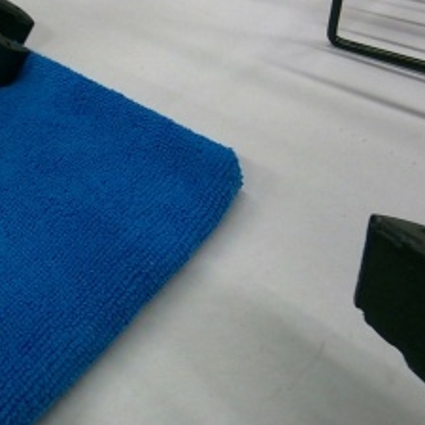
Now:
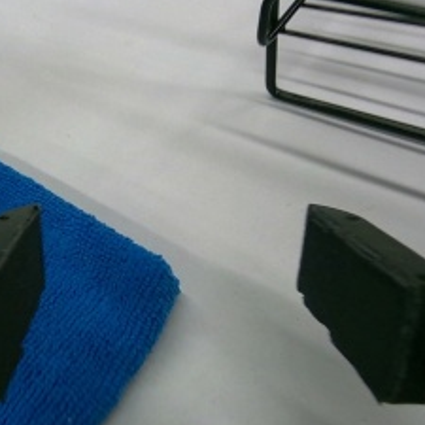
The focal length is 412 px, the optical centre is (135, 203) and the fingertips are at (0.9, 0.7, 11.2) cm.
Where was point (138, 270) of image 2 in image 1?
[212, 157]
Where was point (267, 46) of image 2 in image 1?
out of view
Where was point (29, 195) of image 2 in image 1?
[114, 102]
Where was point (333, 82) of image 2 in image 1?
[391, 35]
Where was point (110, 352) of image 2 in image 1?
[185, 218]
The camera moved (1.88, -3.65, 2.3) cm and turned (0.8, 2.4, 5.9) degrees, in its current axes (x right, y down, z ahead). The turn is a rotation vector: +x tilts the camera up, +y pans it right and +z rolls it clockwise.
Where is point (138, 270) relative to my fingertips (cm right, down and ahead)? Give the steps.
Match in image 1: (212, 157)
Lens distortion: small
Without the rotation = (212, 157) rotated by (-0.8, -2.4, -5.9) degrees = (189, 156)
Disparity in y = 156 − 270 = -114 px
Pixels from centre = 156 − 203 = -47 px
Depth = (focal length × move down − pixels from centre × move ahead) / disparity = (412 × (-3.65) − (-47) × 2.3) / (-114) = (-1503.8 − (-108.1)) / (-114) = -1395.7 / (-114) = 12.2 cm
Right of the camera = (x − centre x) × depth / focal length = (138 − 135) × 12.2 / 412 = 0.1 cm
Down from the camera = (y − centre y) × depth / focal length = (270 − 203) × 12.2 / 412 = 2.0 cm
From the fingertips = (right, down, depth) − fingertips = (0.1, 2.0, 12.2) − (0.9, 0.7, 11.2) = (-0.8, 1.3, 1.0) cm
Between the fingers? maybe
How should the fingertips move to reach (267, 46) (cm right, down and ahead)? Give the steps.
Match in image 1: out of view, so can't triangulate
Estimated depth ≈ 16.2 cm
Right of the camera = (x − centre x) × depth / focal length = (267 − 135) × 16.2 / 412 = 5.2 cm
Down from the camera = (y − centre y) × depth / focal length = (46 − 203) × 16.2 / 412 = -6.2 cm
From the fingertips = (right, down, depth) − fingertips = (5.2, -6.2, 16.2) − (0.9, 0.7, 11.2) = (4.3, -6.9, 5.0) cm
Between the fingers? no
